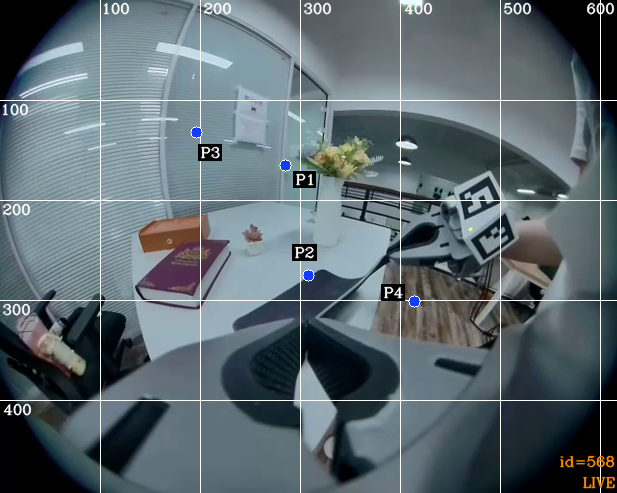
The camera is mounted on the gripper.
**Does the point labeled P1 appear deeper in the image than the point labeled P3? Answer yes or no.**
Yes

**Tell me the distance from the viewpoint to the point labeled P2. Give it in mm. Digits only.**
362

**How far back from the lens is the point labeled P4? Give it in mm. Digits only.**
1254

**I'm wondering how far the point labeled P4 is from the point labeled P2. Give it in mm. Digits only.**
1497

